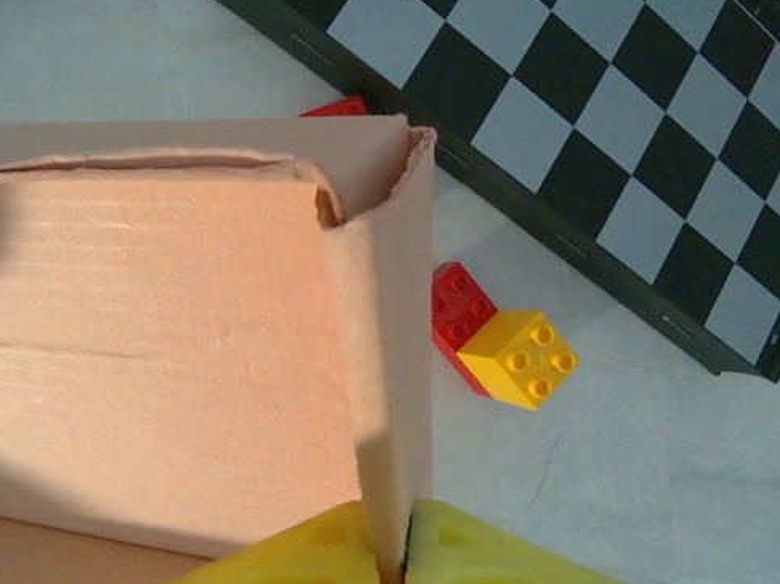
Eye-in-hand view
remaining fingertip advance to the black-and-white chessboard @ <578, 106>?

About 246 millimeters

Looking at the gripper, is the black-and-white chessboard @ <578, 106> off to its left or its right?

Right

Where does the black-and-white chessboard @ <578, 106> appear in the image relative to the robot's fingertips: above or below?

Above

